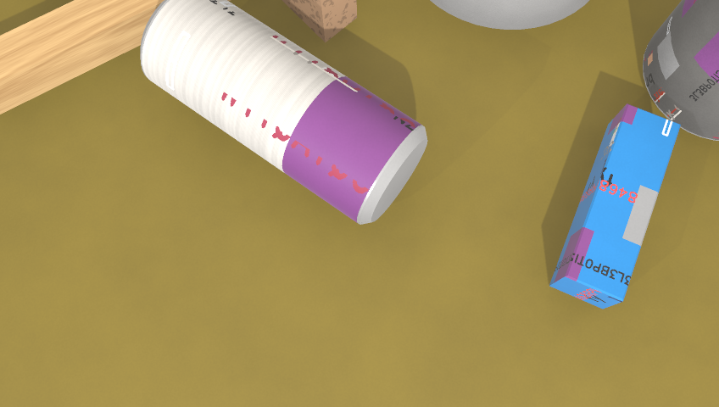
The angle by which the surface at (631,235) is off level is 0 degrees.
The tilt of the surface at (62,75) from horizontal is 90 degrees.
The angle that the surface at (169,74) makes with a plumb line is 30 degrees.
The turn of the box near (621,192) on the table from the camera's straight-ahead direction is 25 degrees.
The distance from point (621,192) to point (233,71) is 18.2 cm.
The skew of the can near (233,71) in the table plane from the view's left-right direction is 36 degrees.
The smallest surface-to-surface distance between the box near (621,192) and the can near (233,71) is 7.8 cm.
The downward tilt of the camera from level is 73 degrees.
